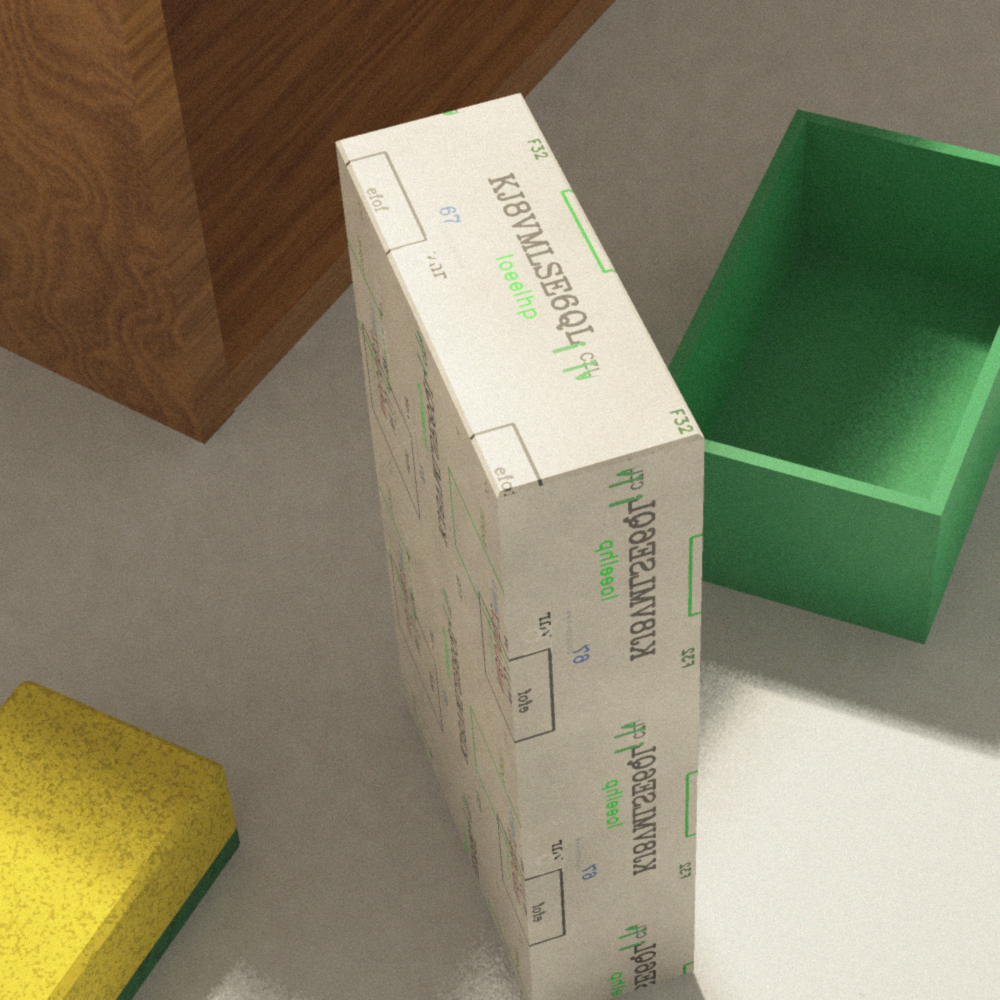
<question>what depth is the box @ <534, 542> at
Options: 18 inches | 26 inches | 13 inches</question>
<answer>18 inches</answer>
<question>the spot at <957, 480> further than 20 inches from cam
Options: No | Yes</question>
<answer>Yes</answer>
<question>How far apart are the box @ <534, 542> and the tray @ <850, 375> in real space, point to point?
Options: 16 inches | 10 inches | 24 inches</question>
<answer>10 inches</answer>
